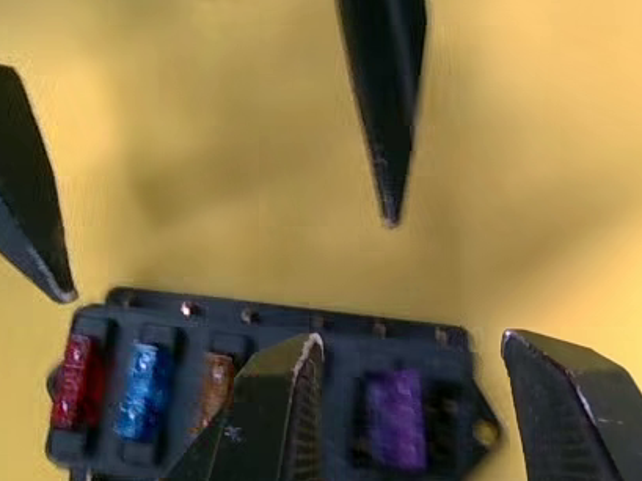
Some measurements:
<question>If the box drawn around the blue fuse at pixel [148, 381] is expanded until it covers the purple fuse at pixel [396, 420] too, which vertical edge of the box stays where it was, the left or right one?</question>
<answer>left</answer>
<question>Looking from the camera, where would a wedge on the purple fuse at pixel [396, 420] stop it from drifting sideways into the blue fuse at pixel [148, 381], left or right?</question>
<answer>left</answer>
